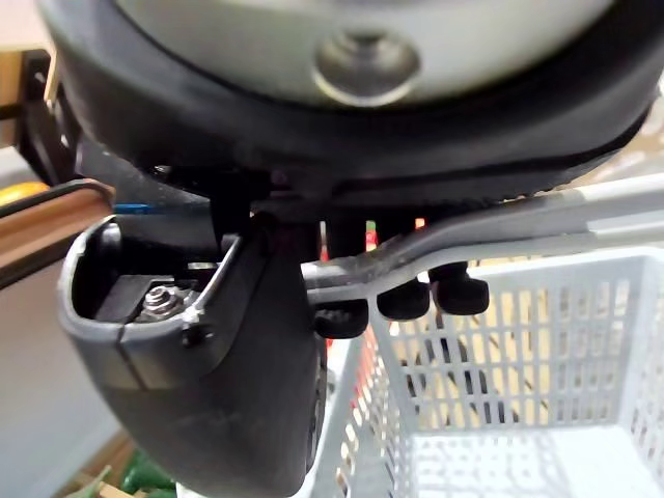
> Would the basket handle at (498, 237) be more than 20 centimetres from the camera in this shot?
No
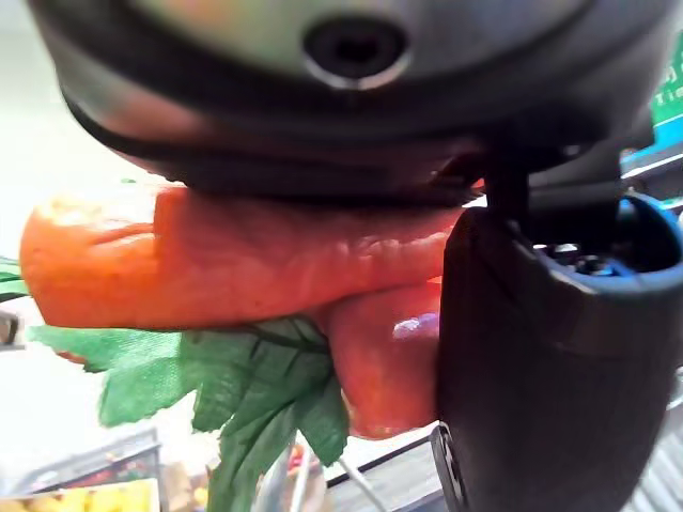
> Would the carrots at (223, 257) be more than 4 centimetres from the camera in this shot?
Yes
